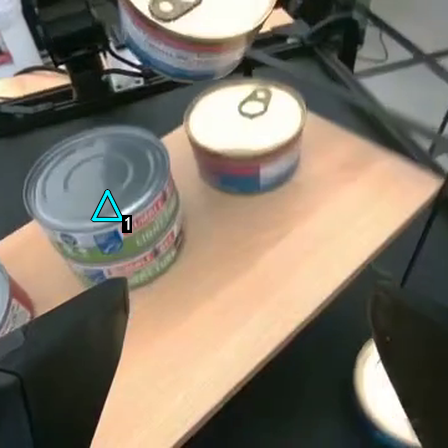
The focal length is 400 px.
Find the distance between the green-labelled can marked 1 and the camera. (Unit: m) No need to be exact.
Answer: 0.21
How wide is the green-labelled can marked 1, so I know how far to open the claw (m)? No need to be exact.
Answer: 0.08
